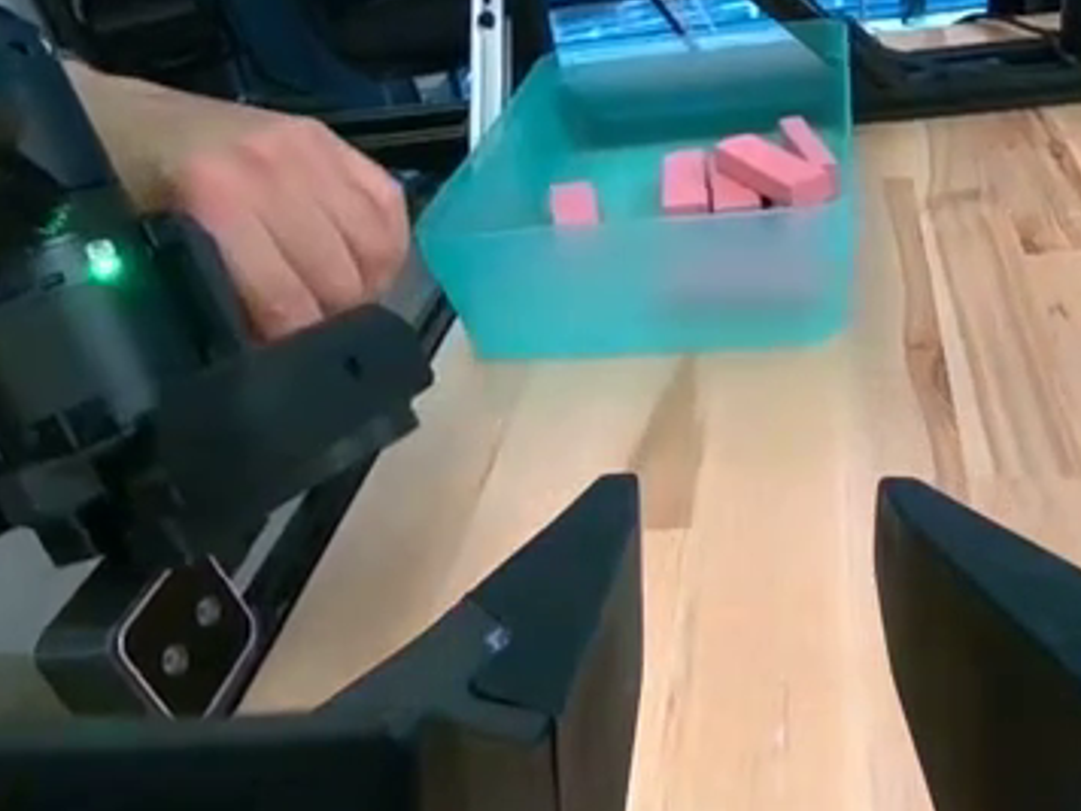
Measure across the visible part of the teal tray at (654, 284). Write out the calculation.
Physical size ≈ 20.3 cm
Opposite edges: (434, 204), (855, 182)
Size in the image = √((855 - 434)² + (204 - 182)²) = 422 px
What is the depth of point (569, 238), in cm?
39.7
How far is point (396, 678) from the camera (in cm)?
6.3
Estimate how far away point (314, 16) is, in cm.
243.9
